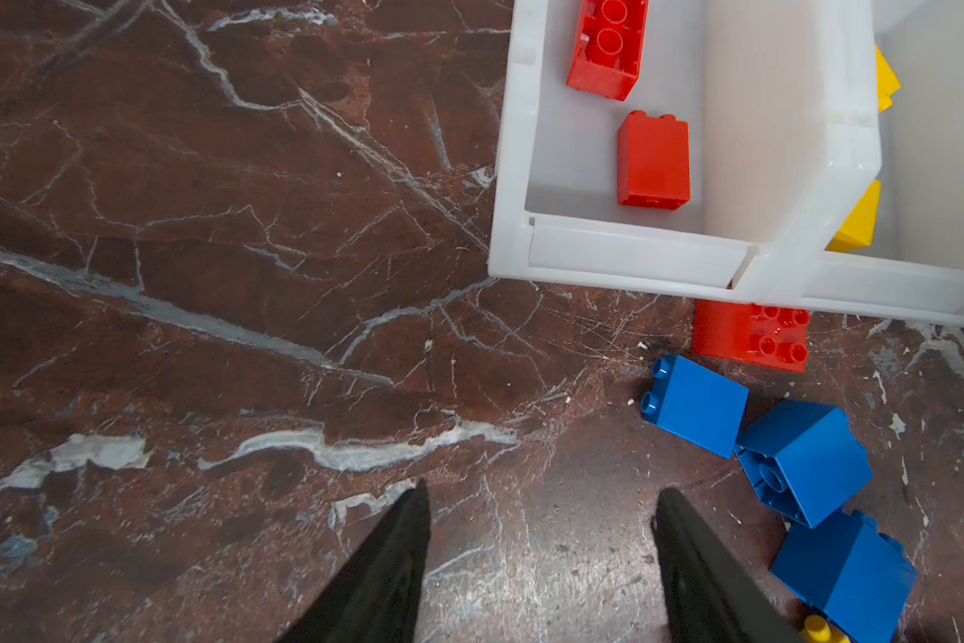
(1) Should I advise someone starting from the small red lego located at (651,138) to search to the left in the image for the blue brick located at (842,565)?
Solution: no
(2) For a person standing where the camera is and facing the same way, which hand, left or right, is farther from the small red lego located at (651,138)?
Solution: left
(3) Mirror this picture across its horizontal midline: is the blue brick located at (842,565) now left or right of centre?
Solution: right
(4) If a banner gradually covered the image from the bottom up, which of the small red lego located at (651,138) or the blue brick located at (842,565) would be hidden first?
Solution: the blue brick
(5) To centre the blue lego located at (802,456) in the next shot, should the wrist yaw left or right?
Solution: right
